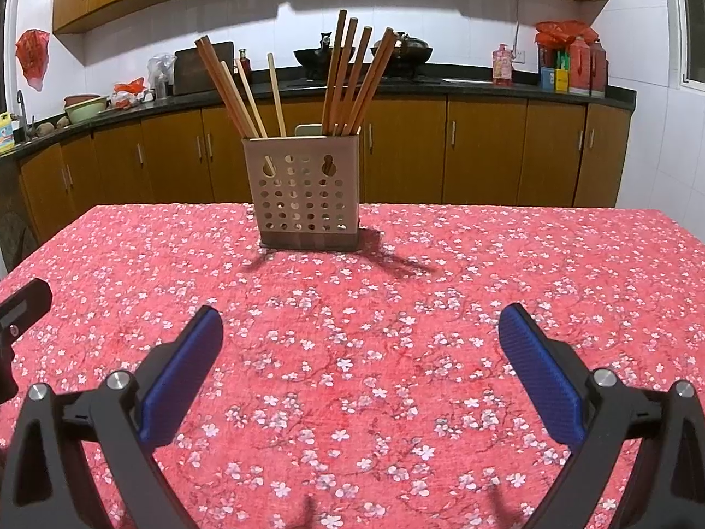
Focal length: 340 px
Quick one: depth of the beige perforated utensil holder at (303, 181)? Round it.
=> 38 centimeters.
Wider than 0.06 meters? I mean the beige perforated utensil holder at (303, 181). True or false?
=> True.
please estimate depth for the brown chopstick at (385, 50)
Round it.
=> 29 centimeters.
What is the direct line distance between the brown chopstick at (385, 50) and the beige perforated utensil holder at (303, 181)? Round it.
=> 17 centimeters.
